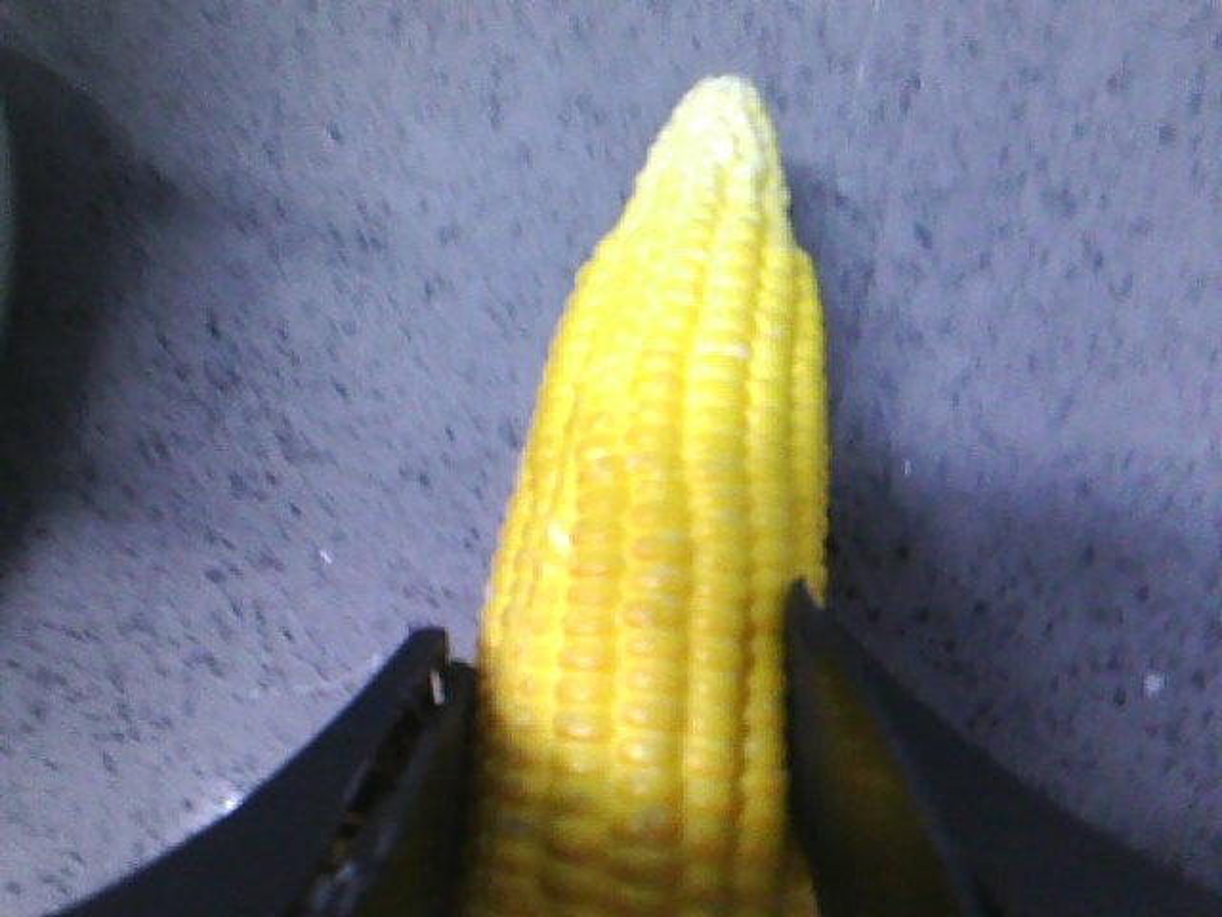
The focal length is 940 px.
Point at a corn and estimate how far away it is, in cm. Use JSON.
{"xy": [669, 511], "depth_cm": 10.4}
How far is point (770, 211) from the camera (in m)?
0.140
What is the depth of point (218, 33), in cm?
23.0
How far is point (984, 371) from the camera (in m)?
0.177
